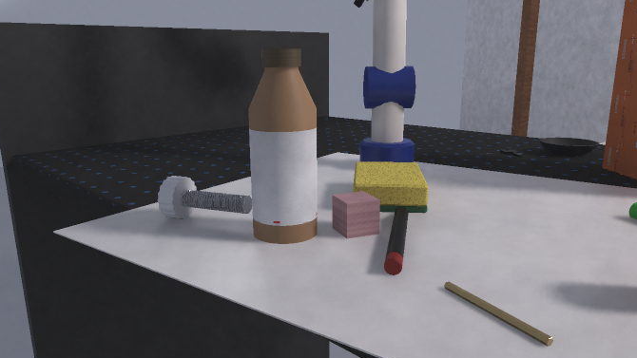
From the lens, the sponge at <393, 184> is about 47cm away.
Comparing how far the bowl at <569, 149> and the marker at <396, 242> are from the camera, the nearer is the marker.
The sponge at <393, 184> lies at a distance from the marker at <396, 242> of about 11cm.
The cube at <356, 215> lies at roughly 40cm from the camera.
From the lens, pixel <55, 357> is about 87cm away.
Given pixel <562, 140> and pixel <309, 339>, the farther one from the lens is pixel <309, 339>.
